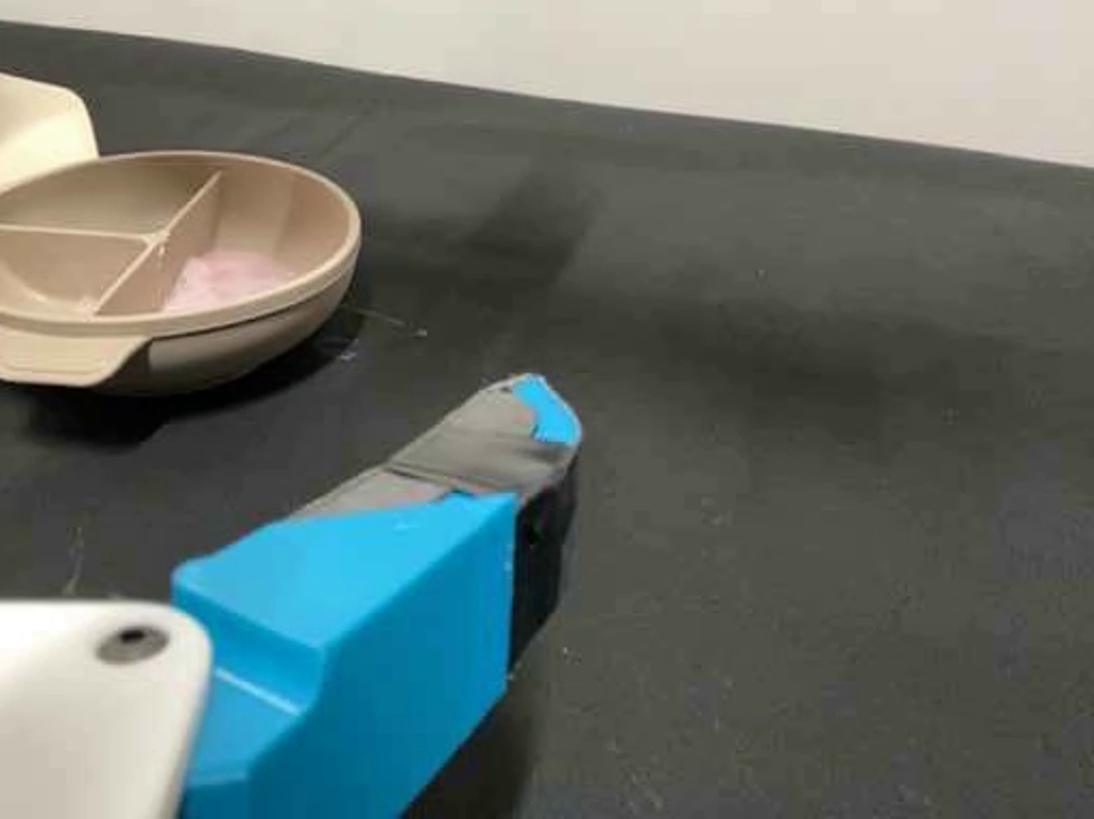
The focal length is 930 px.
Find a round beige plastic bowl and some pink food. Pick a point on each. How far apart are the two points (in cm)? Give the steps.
Round beige plastic bowl: pixel (58, 271), depth ~ 41.6 cm
Pink food: pixel (222, 277), depth ~ 43.0 cm
Difference in the image plane ~ 6.9 cm
Depth difference = 43.0 - 41.6 = 1.4 cm
Distance = sqrt(difference in the image plane**2 + depth difference**2) = sqrt(6.9**2 + 1.4**2) = 7.0 cm
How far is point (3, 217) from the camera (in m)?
0.426
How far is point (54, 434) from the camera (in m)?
0.358
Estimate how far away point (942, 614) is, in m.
0.286
